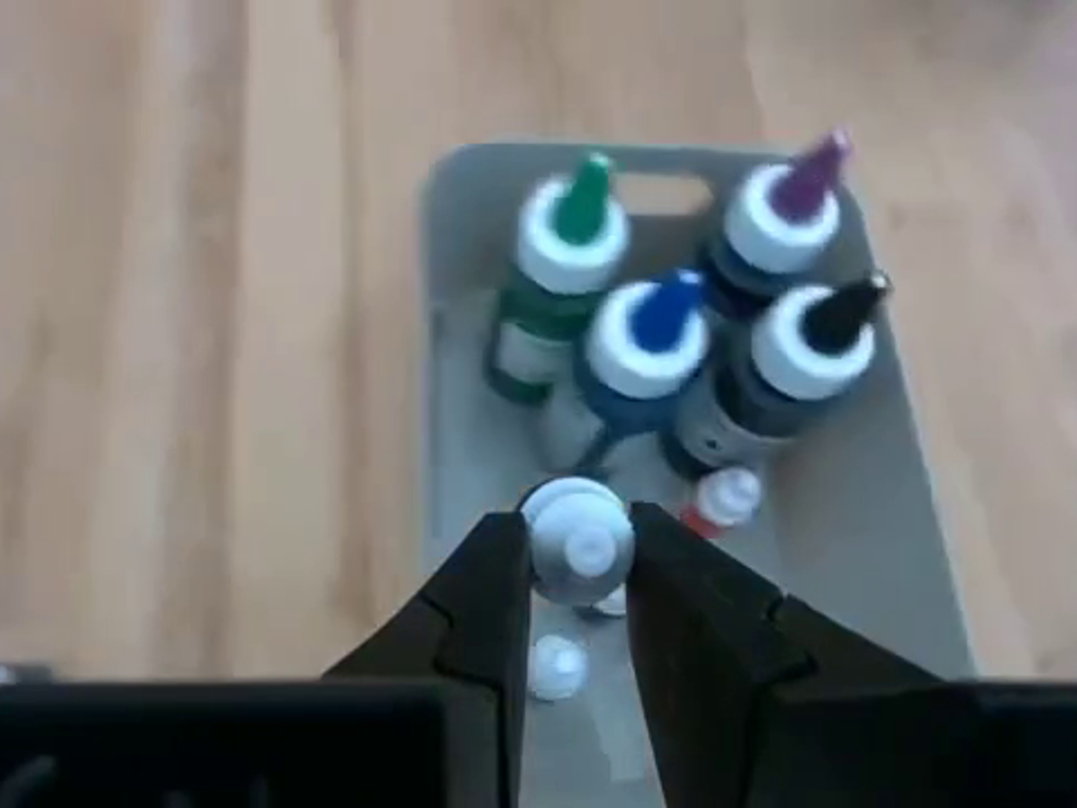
**Question:** Please work out how wide the black-tipped bottle at (797,360) is. In cm, please.
**Answer:** 3.0 cm.

**Question:** Distance of the tray at (842,539) from the lens in cm?
**Answer:** 23.7 cm.

**Question:** Distance from the black-tipped bottle at (797,360) to the tray at (842,539) in cm?
**Answer:** 8.5 cm.

